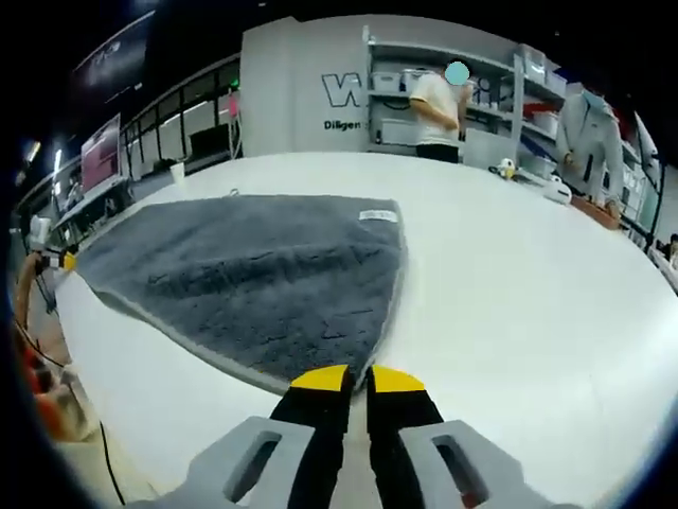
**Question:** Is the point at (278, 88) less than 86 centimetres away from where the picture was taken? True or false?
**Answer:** false

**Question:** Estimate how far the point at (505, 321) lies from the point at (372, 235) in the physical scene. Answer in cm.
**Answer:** 16.3 centimetres

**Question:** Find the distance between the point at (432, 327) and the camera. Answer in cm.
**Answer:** 15.3 centimetres

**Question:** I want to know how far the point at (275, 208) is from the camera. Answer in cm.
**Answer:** 32.0 centimetres

